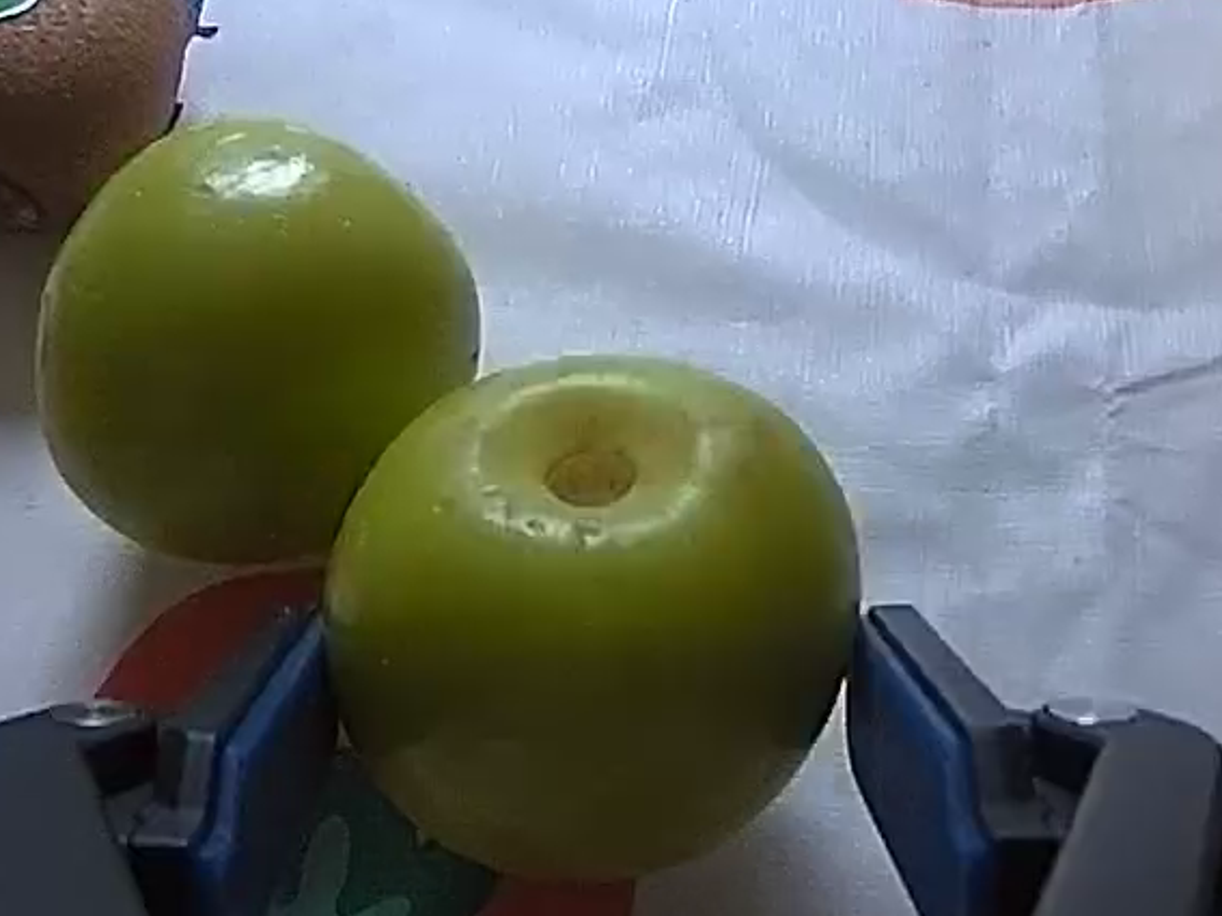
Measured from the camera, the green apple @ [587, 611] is 12 cm away.
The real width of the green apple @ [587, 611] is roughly 4 cm.
